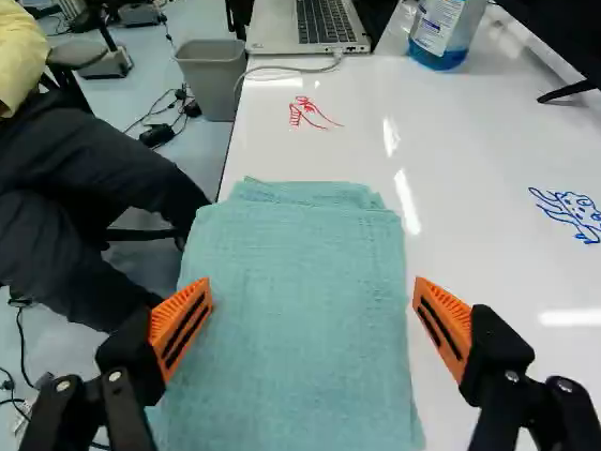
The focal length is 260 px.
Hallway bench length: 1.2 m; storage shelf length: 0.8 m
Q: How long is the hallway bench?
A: The hallway bench is 1.2 m long.
Q: Quick one: depth of the green towel at pixel <293, 314> in m?
A: 0.188 meters
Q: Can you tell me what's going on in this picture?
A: A gripper with two fingers is held over a folded teal cloth on a glossy white table, with a laptop and a bottle of blue liquid at the far end and a seated person to the left.
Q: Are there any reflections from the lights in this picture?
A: Yes, bright streaks of light reflect off the glossy white tabletop.
Q: Going by depth from the camera, is the spot at pixel <177, 435> the nearer one relative to the white table at pixel <480, 250>? Return a boolean.
A: True
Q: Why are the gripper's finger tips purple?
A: They're orange, not purple.
